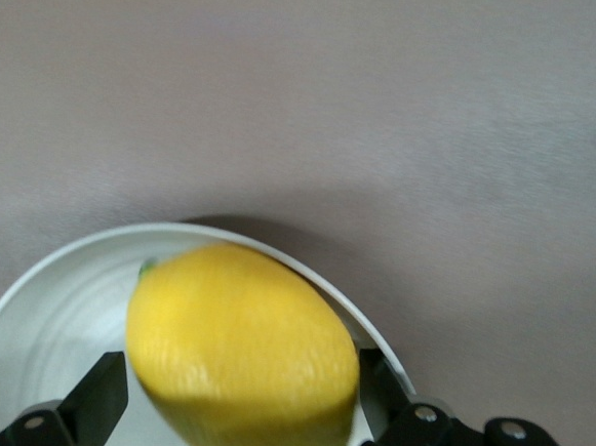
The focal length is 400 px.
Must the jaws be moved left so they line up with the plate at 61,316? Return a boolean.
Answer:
True
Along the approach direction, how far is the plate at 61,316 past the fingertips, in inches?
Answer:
Around 0.3 in to go.
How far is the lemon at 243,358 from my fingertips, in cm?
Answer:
My estimate: 4.7 cm.
